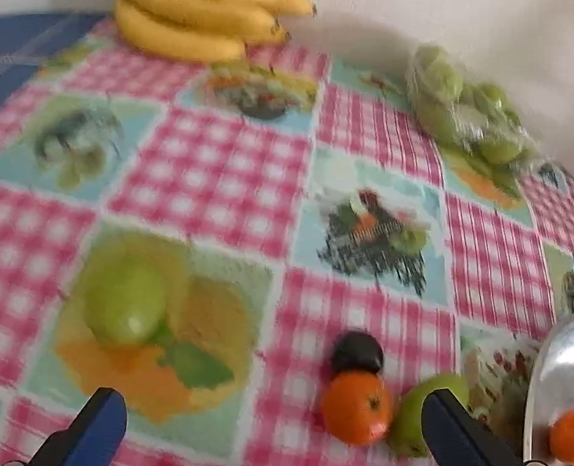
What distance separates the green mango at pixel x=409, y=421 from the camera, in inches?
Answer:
6.3 inches
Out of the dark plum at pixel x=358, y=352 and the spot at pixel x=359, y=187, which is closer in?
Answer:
The dark plum at pixel x=358, y=352
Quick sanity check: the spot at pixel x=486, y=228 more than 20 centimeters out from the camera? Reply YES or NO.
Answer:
YES
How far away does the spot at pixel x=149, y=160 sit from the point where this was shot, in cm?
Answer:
25.5 centimeters
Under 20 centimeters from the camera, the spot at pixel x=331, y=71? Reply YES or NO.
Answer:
NO
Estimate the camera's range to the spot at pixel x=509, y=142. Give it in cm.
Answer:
34.4 centimeters
